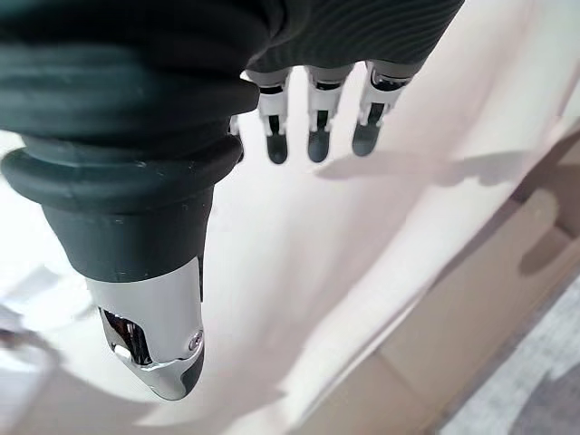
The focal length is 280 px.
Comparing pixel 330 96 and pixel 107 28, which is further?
pixel 330 96

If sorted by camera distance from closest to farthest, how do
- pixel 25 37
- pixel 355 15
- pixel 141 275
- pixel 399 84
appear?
1. pixel 25 37
2. pixel 141 275
3. pixel 355 15
4. pixel 399 84

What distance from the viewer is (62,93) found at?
4.0 cm

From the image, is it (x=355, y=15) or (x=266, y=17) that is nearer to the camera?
(x=266, y=17)

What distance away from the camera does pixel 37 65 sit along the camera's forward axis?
1.51 inches

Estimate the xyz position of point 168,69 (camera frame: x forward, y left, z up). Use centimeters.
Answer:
(4.5, 1.7, 2.5)

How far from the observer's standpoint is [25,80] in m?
0.04

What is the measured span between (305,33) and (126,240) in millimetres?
85

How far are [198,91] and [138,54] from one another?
11 mm

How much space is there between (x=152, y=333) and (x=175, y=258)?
0.070ft

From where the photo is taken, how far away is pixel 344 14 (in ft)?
0.28

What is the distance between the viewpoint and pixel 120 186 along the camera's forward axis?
4.8 cm

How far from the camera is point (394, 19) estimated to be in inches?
3.54

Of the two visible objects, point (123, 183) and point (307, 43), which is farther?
point (307, 43)

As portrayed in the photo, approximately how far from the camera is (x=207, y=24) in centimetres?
4.8

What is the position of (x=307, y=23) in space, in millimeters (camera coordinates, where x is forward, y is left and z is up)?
(85, -9, 62)

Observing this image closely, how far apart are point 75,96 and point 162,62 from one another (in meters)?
0.01

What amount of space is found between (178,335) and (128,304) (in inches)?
0.64

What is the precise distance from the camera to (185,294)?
6.8 cm

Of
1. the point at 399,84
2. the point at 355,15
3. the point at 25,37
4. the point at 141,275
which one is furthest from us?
the point at 399,84

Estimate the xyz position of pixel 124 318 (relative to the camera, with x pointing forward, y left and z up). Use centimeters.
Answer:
(6.4, 3.4, -2.0)

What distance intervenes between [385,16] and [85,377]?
0.25 meters

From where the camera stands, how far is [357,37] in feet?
0.32
